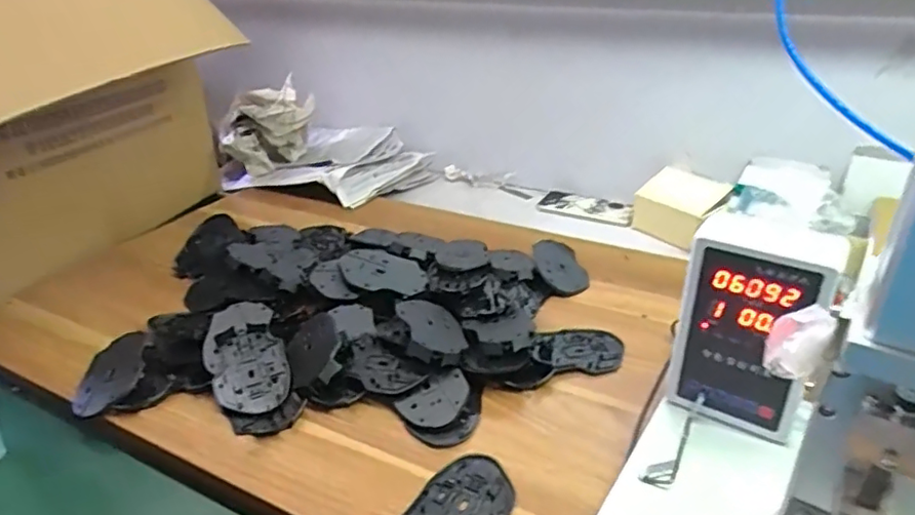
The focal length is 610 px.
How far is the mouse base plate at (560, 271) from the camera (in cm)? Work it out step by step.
Edge pixels: (540, 240), (575, 295)
Real span: about 9.1 cm
Span in pixels = sqrt((575 - 540)^2 + (295 - 240)^2) = 65 px
Depth = focal length * real span / span in pixels = 610 * 9.1 / 65 = 85.4 cm
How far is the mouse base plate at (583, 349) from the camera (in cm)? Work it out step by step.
Edge pixels: (531, 352), (624, 352)
Real span: about 10.5 cm
Span in pixels = 624 - 531 = 93 px
Depth = focal length * real span / span in pixels = 610 * 10.5 / 93 = 68.9 cm
